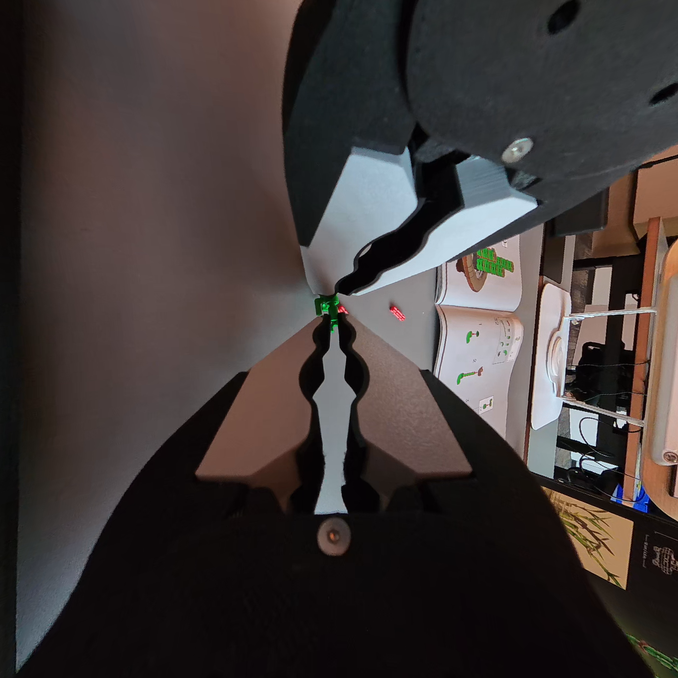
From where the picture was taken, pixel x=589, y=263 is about 1.553 m away.
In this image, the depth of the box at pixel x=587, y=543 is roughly 0.308 m.
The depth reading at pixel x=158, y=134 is 0.115 m.
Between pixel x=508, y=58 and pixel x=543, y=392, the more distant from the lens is pixel x=543, y=392.
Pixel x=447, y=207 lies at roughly 0.086 m from the camera.
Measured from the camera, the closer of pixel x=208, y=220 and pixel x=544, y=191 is pixel x=544, y=191.
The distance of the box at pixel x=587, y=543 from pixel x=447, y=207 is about 0.416 m.
